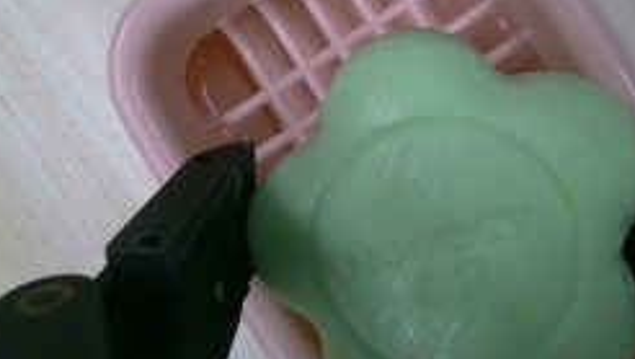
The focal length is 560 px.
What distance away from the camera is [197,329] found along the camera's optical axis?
0.074m

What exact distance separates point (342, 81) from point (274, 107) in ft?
0.170

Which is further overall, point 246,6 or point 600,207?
point 246,6

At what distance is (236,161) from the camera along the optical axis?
0.294 feet

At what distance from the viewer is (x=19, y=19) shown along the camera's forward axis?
146mm

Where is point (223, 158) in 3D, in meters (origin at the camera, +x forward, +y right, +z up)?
(0.096, -0.015, 0.004)

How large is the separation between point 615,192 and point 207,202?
53mm

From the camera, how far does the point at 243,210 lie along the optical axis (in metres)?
0.089

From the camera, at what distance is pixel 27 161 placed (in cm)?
14.9

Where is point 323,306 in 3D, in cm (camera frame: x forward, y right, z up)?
(7.5, 0.1, -1.6)

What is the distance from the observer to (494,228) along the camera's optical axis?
2.67 inches

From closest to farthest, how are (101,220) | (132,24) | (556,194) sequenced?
(556,194), (132,24), (101,220)

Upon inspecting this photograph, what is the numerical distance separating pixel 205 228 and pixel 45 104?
93mm

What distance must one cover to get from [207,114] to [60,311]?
0.062 meters

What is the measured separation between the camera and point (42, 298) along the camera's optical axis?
0.223 feet

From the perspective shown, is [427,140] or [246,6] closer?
[427,140]

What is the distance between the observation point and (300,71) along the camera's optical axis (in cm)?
11.9

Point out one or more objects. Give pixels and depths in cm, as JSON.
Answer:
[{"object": "pink soap dish", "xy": [225, 21], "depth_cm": 11.1}, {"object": "green flower-shaped soap", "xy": [450, 225], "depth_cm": 6.9}]
